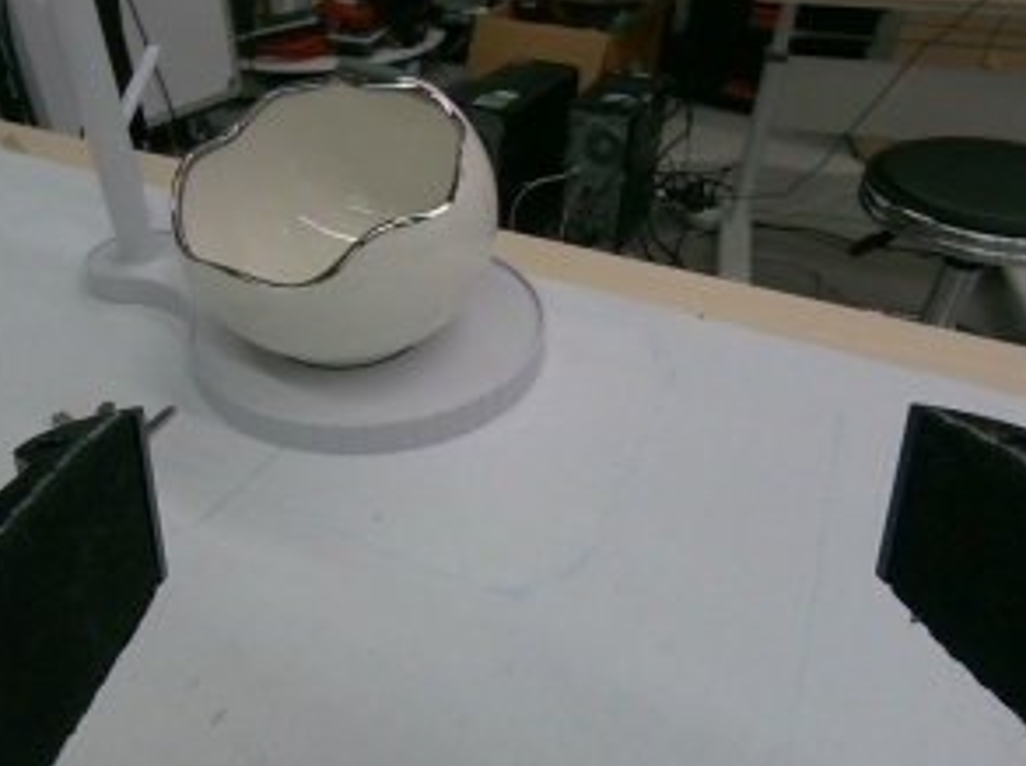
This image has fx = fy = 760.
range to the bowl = 369 millimeters.
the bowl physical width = 131 millimeters.
